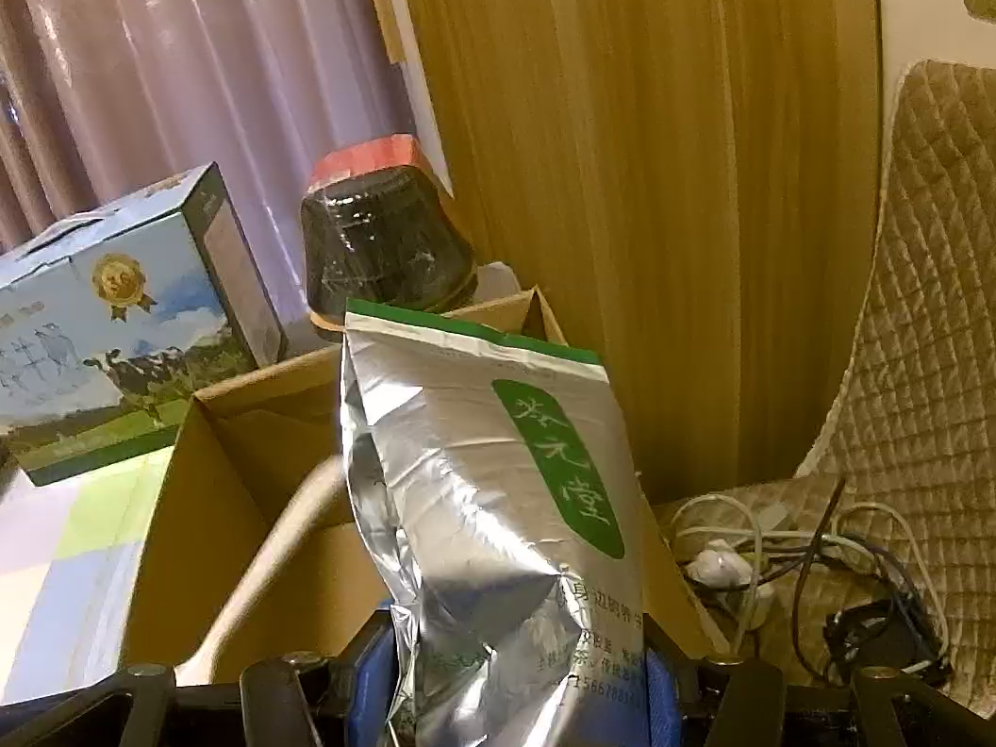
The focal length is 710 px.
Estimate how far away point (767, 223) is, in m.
0.748
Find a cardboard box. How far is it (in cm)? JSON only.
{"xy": [86, 336], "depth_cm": 50.5}
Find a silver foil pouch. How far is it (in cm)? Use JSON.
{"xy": [489, 468], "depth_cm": 13.4}
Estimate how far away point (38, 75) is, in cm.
107.8
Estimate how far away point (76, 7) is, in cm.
103.1
